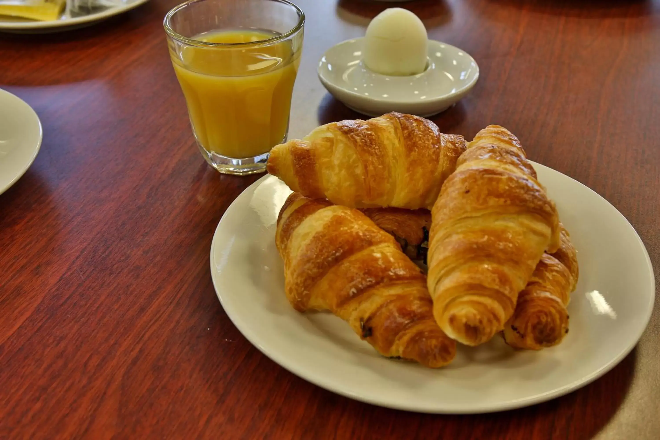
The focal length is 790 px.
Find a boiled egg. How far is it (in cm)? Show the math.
Location: (396, 43)
Opposite edges: (395, 74), (396, 8)
Apparent size = √((396 - 395)² + (74 - 8)²) = 66 px
Physical size ≈ 5.4 cm
Distance from the camera = focal length · physical size / apparent size = 790 · 5.4 / 66 = 64.6 cm
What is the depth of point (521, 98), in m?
0.676
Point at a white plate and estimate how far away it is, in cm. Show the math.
Location: (471, 369)
Opposite edges: (224, 306), (649, 316)
Apparent size = √((649 - 224)² + (316 - 306)²) = 425 px
Physical size ≈ 21.7 cm
Distance from the camera = focal length · physical size / apparent size = 790 · 21.7 / 425 = 40.3 cm
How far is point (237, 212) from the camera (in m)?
0.480
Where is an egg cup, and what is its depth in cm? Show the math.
Location: (398, 89)
Opposite edges: (319, 78), (476, 82)
Apparent size = √((476 - 319)² + (82 - 78)²) = 157 px
Physical size ≈ 12.7 cm
Distance from the camera = focal length · physical size / apparent size = 790 · 12.7 / 157 = 63.9 cm
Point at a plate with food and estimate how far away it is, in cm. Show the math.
Location: (431, 268)
Opposite edges: (214, 238), (653, 304)
Apparent size = √((653 - 214)² + (304 - 238)²) = 444 px
Physical size ≈ 22.9 cm
Distance from the camera = focal length · physical size / apparent size = 790 · 22.9 / 444 = 40.7 cm
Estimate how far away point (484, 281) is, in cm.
38.0
